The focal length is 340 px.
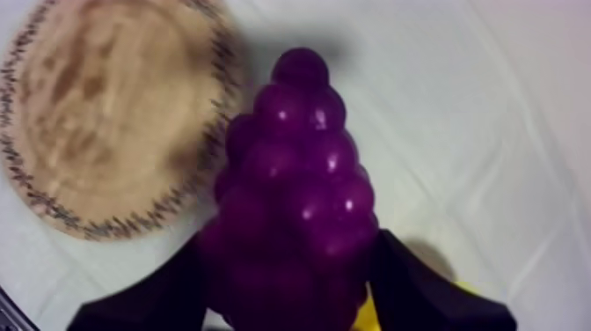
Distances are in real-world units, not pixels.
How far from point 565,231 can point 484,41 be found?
1.063ft

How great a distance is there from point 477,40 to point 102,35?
1.426 ft

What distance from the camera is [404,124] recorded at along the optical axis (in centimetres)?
35.7

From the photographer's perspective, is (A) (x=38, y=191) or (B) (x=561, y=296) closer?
(A) (x=38, y=191)

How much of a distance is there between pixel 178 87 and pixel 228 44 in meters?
0.063

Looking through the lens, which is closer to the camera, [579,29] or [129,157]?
[129,157]

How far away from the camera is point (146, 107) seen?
0.307 meters

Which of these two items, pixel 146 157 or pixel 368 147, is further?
pixel 368 147

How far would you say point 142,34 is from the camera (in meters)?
0.301

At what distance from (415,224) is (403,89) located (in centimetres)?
15.1

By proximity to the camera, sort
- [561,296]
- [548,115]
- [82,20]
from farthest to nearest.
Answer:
[561,296] > [548,115] > [82,20]

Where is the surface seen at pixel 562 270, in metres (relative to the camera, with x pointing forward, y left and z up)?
(0.428, -0.424, -0.171)

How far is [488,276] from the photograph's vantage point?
1.300 ft

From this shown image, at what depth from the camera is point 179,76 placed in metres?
0.309

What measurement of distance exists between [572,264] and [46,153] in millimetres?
765

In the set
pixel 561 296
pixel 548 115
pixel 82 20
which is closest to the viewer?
pixel 82 20

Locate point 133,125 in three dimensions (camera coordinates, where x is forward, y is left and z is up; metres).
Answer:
(0.307, 0.170, 0.041)

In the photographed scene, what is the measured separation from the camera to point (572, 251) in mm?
428

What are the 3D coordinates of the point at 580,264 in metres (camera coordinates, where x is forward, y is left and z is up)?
(0.436, -0.479, -0.170)

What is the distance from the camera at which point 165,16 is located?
0.302 metres

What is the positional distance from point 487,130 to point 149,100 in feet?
1.263

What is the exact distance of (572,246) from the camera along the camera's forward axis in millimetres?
427

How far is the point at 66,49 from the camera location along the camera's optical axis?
0.286 metres
